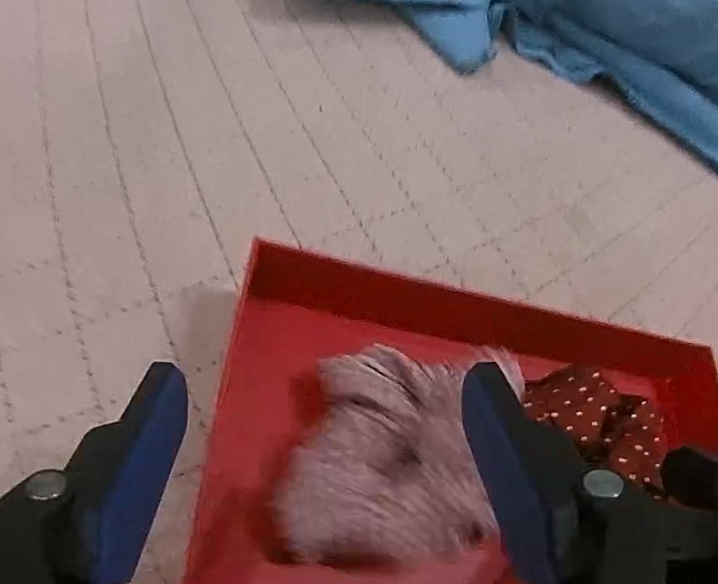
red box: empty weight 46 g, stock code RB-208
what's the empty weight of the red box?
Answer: The red box weighs 46 g empty.
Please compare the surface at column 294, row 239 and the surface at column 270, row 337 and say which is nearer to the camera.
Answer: The surface at column 270, row 337
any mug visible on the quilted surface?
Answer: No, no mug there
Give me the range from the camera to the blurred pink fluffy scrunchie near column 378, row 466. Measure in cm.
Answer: About 18.2 cm
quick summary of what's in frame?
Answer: Two dark gripper fingers hover over a red open box holding a fuzzy pinkish item and a dark red polka-dot cloth item, on a pale quilted surface with blue fabric at the top right.
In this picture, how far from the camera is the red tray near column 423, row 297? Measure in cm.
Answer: About 22.4 cm
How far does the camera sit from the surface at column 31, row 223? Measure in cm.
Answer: About 21.5 cm
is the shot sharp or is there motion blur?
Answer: Some motion blur, soft overall
